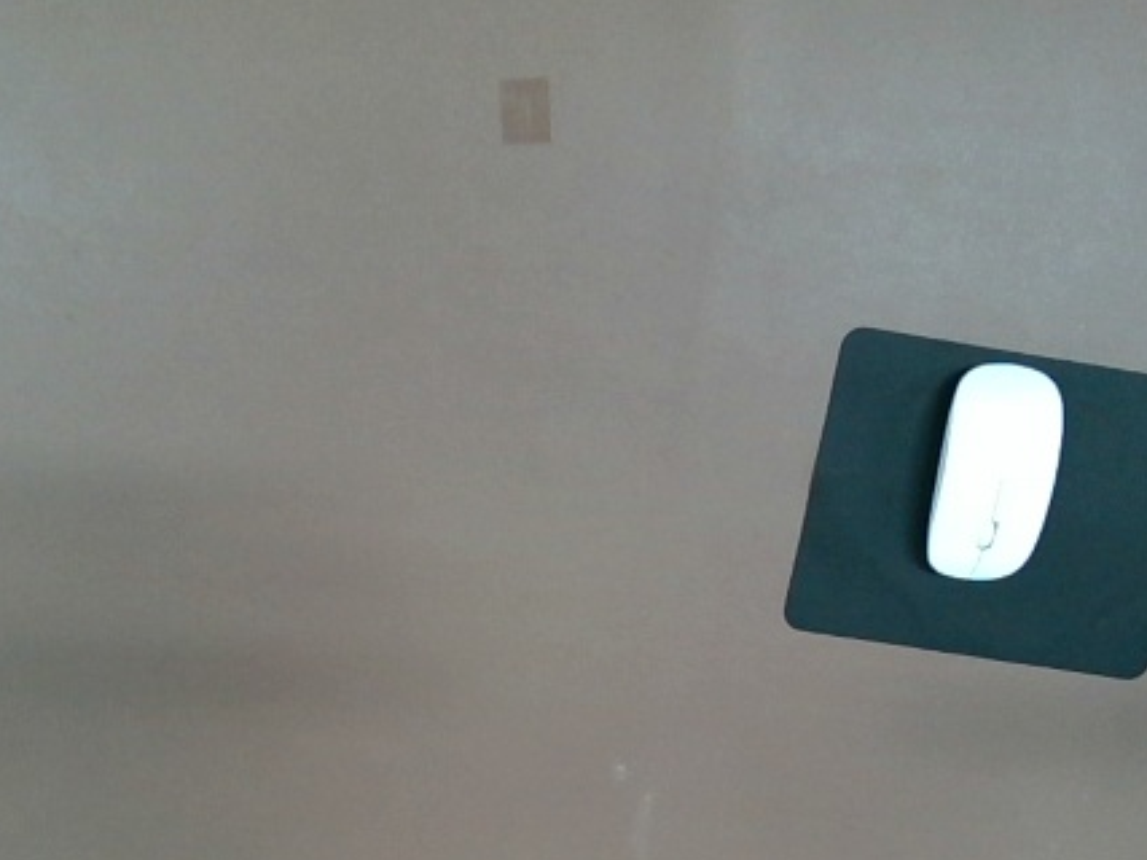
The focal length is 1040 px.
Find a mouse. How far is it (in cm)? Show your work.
Position in the image: (1000, 455)
Endpoints: (975, 580), (1018, 366)
Span in pixels = sqrt((1018 - 975)^2 + (580 - 366)^2) = 218 px
Actual span: about 11.0 cm
Depth = focal length * actual span / span in pixels = 1040 * 11.0 / 218 = 52.5 cm
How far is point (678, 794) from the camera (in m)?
0.597
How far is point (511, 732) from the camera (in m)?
0.588
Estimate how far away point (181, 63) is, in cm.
50.6
